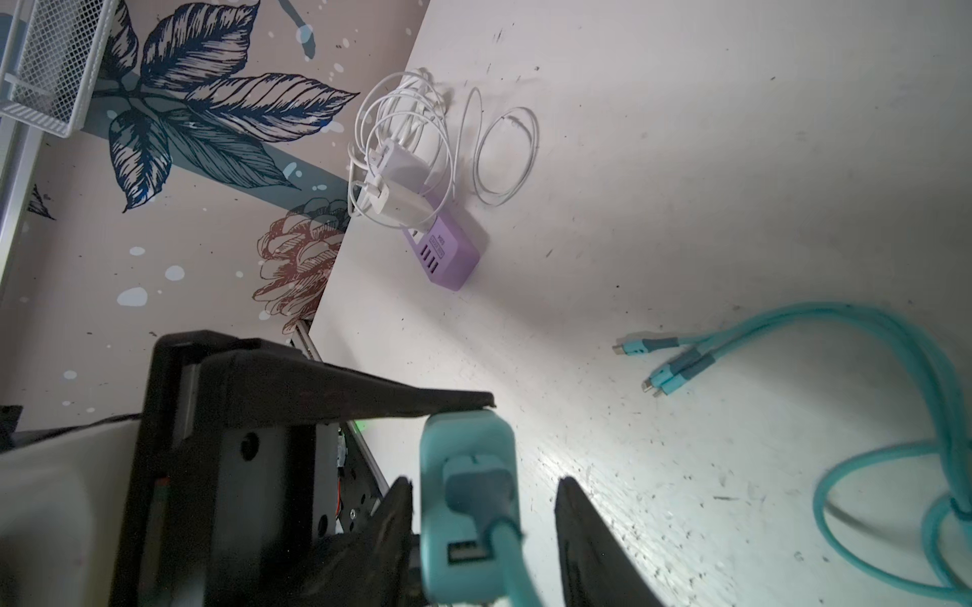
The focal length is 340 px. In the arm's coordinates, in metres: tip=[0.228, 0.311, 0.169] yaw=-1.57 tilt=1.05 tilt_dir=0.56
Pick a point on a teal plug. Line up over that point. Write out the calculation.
Teal plug: pixel (434, 505)
Where the gripper would land: (480, 493)
Offset right in the picture: about -0.004 m
Offset up in the picture: about -0.002 m
Picture right, in the arm's axes = (cos(yaw), sin(yaw)) = (cos(-1.57), sin(-1.57)) = (0.001, -1.000)
Picture up, in the arm's axes = (-sin(yaw), cos(yaw)) = (1.000, 0.001)
Move = offset right * picture right + offset up * picture up = -0.004 * (0.001, -1.000) + (-0.002) * (1.000, 0.001) = (-0.002, 0.004) m
Goal = tip + move = (0.228, 0.311) + (-0.002, 0.004) = (0.226, 0.315) m
Distance to move = sqrt((-0.002)^2 + 0.004^2) = 0.004 m
Lined up to begin with (within 0.02 m)? 0.004 < 0.02, so yes
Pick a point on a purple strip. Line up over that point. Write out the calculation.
Purple strip: pixel (447, 257)
Where the gripper would land: (480, 493)
Offset right in the picture: about -0.157 m
Offset up in the picture: about 0.168 m
Picture right, in the arm's axes = (cos(yaw), sin(yaw)) = (cos(-1.57), sin(-1.57)) = (0.001, -1.000)
Picture up, in the arm's axes = (-sin(yaw), cos(yaw)) = (1.000, 0.001)
Move = offset right * picture right + offset up * picture up = -0.157 * (0.001, -1.000) + 0.168 * (1.000, 0.001) = (0.168, 0.157) m
Goal = tip + move = (0.228, 0.311) + (0.168, 0.157) = (0.396, 0.468) m
Distance to move = sqrt(0.168^2 + 0.157^2) = 0.230 m
Lined up to begin with (within 0.02 m)? 0.230 >= 0.02, so no
